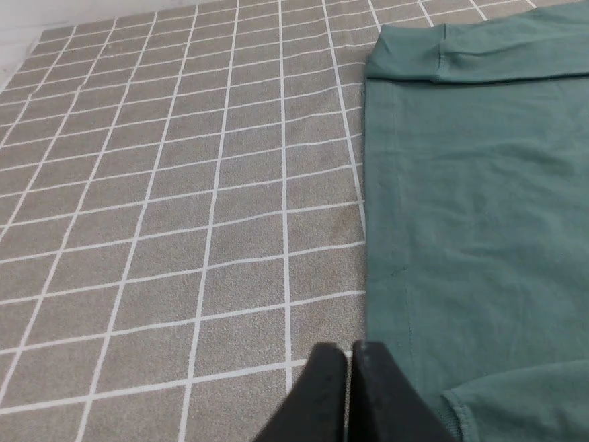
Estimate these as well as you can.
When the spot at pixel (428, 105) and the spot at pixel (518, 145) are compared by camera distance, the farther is the spot at pixel (428, 105).
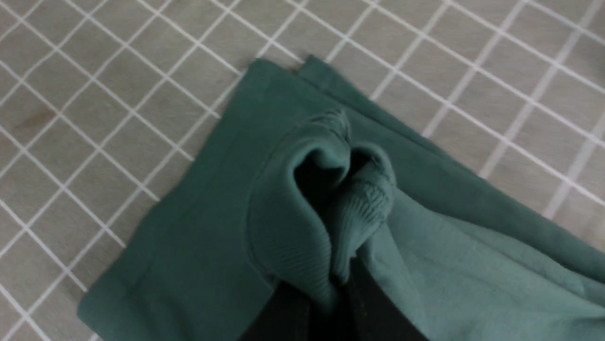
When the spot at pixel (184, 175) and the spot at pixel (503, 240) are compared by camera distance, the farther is the spot at pixel (184, 175).
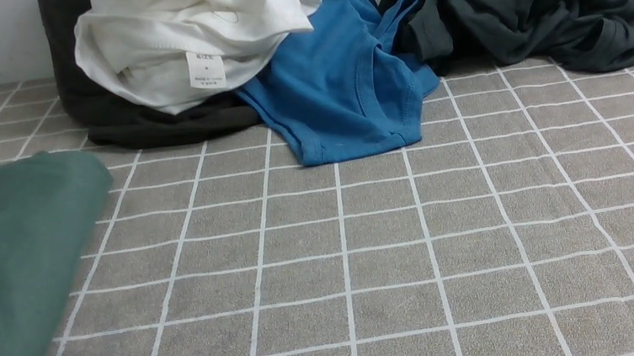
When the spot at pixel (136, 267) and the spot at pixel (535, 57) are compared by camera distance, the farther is the spot at pixel (535, 57).
